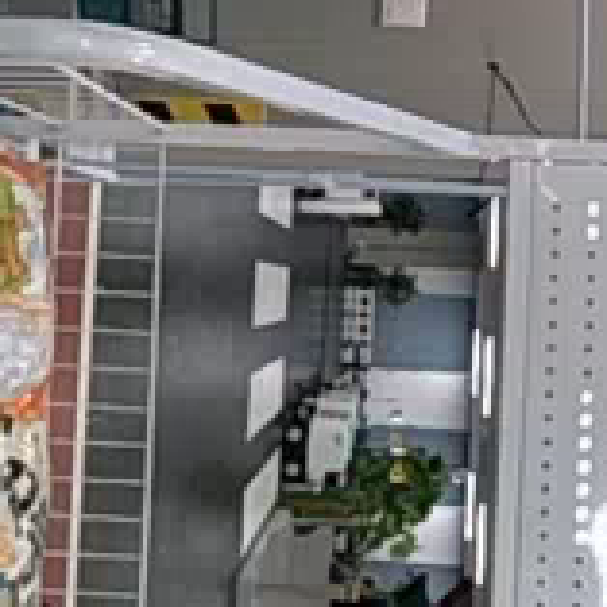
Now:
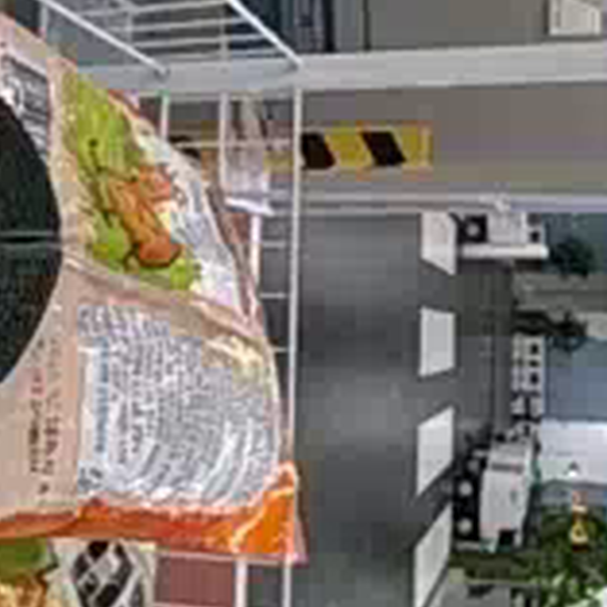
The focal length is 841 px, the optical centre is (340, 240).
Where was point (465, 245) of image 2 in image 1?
[302, 200]
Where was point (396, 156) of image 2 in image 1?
[233, 118]
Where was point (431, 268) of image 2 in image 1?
[268, 223]
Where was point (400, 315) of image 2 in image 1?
[238, 268]
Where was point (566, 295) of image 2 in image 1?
[397, 250]
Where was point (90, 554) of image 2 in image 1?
[12, 475]
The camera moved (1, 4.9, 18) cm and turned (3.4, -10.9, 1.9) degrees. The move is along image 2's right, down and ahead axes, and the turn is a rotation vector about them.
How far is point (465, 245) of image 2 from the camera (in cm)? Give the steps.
Same point in image 1: (302, 200)
Lens distortion: small
Corrected for the turn = (302, 200) rotated by (-3.4, 10.9, -1.9) degrees = (462, 249)
Disparity in y = 249 - 245 = 4 px, too small to triangulate
Depth ≈ 840.4 cm
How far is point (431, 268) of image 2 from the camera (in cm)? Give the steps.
Same point in image 1: (268, 223)
Lens distortion: small
Corrected for the turn = (268, 223) rotated by (-3.4, 10.9, -1.9) degrees = (429, 273)
Disparity in y = 273 - 268 = 5 px, too small to triangulate
Depth ≈ 703.0 cm
